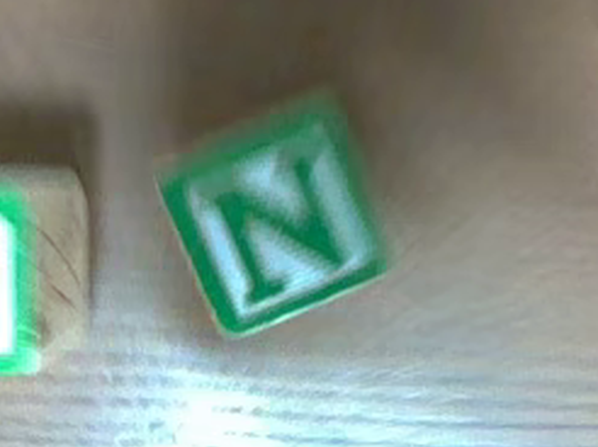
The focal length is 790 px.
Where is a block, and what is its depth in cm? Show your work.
Location: (263, 193)
Endpoints: (240, 129), (317, 305)
Span in pixels = sqrt((317 - 240)**2 + (305 - 129)**2) = 192 px
Real span ~ 2.9 cm
Distance from the camera = focal length * real span / span in pixels = 790 * 2.9 / 192 = 11.9 cm
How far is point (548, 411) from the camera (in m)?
0.159
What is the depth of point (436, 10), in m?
0.149
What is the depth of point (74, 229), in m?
0.143
